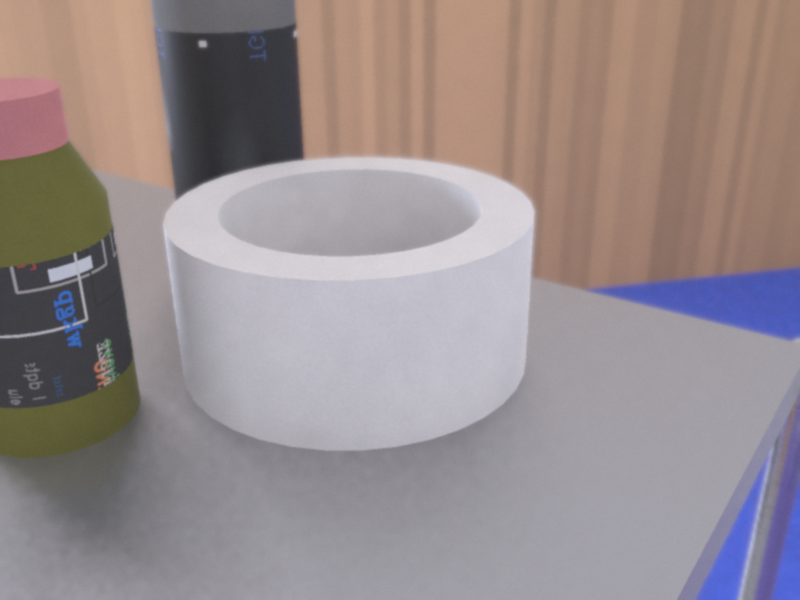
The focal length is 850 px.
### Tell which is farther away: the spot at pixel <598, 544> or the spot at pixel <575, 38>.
The spot at pixel <575, 38>.

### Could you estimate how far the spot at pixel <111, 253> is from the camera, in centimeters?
21.7 cm.

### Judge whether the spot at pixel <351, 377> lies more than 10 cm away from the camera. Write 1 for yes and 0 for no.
1

